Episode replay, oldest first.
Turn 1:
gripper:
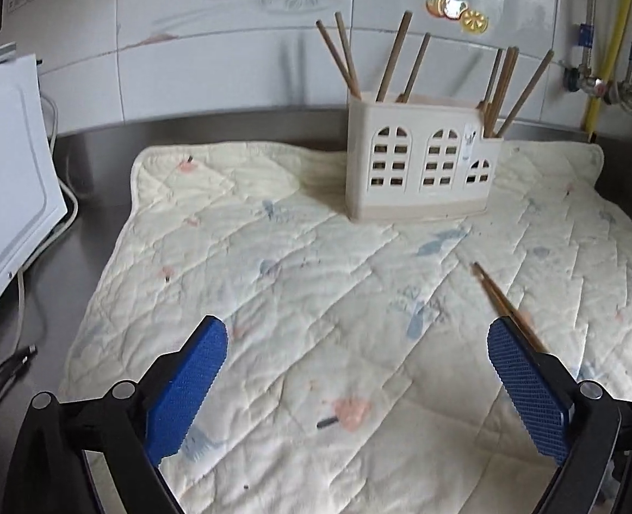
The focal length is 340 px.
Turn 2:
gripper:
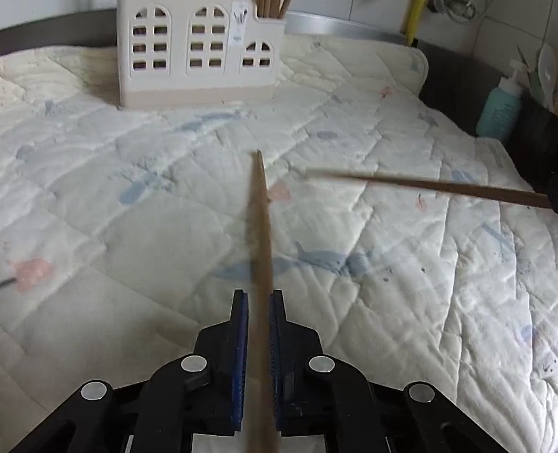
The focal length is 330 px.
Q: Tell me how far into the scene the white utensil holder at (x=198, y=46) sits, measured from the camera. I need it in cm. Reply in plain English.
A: From the viewpoint of this photo, the white utensil holder at (x=198, y=46) is 30.0 centimeters away.
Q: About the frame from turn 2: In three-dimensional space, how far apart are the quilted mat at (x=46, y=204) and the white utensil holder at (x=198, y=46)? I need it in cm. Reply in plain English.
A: A straight line from the quilted mat at (x=46, y=204) to the white utensil holder at (x=198, y=46) would be 22.5 centimeters long.
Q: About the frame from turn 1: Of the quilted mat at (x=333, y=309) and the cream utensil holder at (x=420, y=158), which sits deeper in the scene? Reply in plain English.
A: Depth comparison of the quilted mat at (x=333, y=309) and the cream utensil holder at (x=420, y=158): the farther is the cream utensil holder.
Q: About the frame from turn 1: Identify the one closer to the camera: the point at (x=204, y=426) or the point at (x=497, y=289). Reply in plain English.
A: Looking at the point at (x=204, y=426) and the point at (x=497, y=289), what sits nearer the lens is the point at (x=204, y=426).
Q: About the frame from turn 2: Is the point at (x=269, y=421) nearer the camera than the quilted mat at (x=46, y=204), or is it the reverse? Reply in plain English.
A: Between the quilted mat at (x=46, y=204) and the point at (x=269, y=421), the nearer to the camera turns out to be the point at (x=269, y=421).
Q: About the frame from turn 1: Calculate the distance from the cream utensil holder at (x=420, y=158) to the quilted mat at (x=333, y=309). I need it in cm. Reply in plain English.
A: The vector from the cream utensil holder at (x=420, y=158) to the quilted mat at (x=333, y=309) has a length of 19.3 centimeters.
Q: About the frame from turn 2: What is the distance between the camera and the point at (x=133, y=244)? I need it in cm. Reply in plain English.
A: The camera is separated from the point at (x=133, y=244) by 17.9 centimeters.
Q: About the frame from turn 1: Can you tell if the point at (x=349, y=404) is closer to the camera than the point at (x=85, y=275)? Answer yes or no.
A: Yes.
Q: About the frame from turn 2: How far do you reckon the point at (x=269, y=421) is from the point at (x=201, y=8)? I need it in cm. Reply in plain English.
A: Going straight from the point at (x=269, y=421) to the point at (x=201, y=8) covers 34.9 centimeters.
